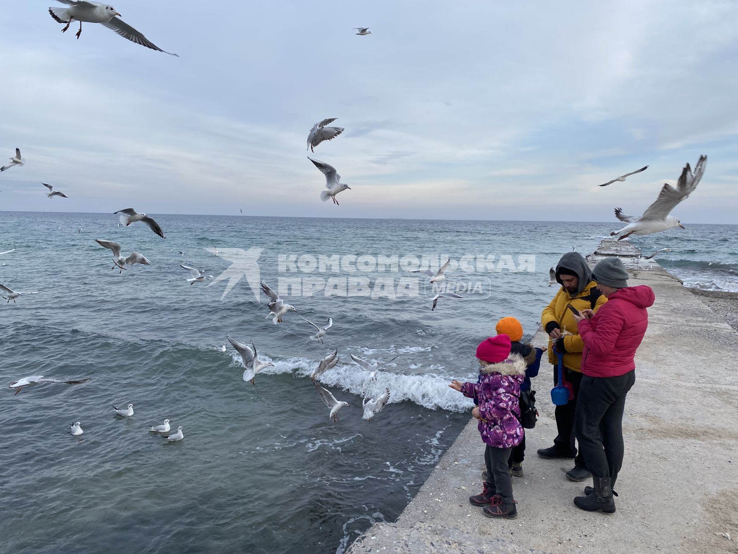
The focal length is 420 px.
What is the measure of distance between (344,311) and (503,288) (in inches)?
285

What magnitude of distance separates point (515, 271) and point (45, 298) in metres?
20.5

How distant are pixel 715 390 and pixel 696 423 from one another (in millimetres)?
1142

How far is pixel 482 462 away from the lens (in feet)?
12.0

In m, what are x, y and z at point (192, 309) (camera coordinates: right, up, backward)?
(-5.79, -1.05, -13.85)

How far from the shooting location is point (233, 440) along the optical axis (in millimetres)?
5810

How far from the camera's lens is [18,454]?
18.0 feet

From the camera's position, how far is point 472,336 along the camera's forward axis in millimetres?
10264

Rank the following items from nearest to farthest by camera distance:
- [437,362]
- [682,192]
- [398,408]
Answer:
[682,192] → [398,408] → [437,362]

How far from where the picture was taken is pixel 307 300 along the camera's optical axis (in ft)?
49.9

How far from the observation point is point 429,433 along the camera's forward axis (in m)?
5.71

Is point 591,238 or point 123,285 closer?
point 123,285

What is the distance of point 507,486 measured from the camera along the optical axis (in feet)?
9.66

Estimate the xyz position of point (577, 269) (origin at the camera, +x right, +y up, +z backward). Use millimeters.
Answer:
(1580, 57, -3205)

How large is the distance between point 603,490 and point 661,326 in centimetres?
605

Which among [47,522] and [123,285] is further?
[123,285]

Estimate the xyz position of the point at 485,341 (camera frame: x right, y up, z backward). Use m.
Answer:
(0.82, -0.46, -2.98)

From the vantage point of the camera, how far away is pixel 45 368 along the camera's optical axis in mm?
8440

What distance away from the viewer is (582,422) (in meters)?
2.93

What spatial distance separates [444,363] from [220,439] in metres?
4.39

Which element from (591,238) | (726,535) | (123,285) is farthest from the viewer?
(591,238)

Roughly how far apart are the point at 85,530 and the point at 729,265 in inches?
1240

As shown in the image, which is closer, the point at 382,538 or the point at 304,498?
the point at 382,538
